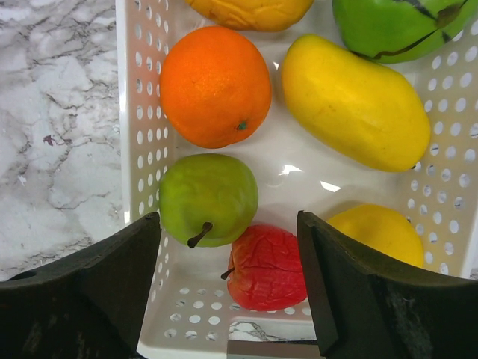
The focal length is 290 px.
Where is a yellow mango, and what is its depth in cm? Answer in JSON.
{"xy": [357, 105], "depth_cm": 18.0}
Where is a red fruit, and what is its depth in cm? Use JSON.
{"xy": [266, 282], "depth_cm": 20.1}
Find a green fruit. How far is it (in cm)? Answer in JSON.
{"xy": [208, 190], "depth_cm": 18.5}
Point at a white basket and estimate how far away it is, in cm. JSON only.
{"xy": [301, 175], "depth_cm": 24.6}
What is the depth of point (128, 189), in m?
0.169
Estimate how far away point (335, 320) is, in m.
0.090
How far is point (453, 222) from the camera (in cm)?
18.3
